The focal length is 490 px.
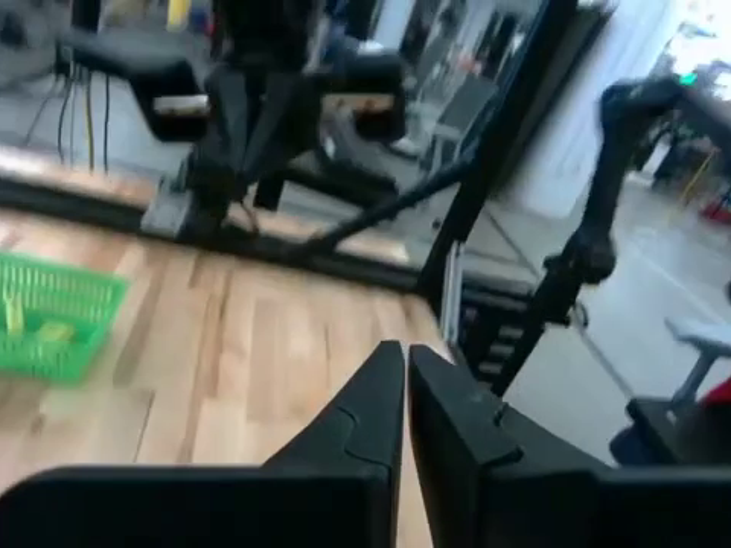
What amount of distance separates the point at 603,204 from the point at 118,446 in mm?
739

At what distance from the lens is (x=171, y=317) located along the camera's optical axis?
582 mm

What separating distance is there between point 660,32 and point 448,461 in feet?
14.88

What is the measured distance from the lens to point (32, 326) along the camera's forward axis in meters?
0.49

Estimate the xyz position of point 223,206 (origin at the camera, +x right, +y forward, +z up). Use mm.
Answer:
(-206, 710, 98)

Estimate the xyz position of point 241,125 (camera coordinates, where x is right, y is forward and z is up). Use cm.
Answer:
(-8.0, 31.7, 9.6)

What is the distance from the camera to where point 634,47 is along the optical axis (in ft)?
12.27

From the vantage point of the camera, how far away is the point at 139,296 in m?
0.59

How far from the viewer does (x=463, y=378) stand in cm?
8.6

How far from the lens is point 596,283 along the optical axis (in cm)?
81.9

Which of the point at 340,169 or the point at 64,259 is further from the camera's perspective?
the point at 340,169

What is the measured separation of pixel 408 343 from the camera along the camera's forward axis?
2.303 ft

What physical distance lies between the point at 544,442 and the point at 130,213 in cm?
75.7

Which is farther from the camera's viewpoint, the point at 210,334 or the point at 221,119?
the point at 210,334

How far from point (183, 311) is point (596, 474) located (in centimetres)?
61.1

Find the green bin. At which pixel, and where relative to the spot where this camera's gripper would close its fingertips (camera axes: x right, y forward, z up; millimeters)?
[22,361], offset (-314, 321, -58)

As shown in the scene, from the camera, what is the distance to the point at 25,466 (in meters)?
0.38

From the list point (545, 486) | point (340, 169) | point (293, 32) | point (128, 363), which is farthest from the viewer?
point (340, 169)
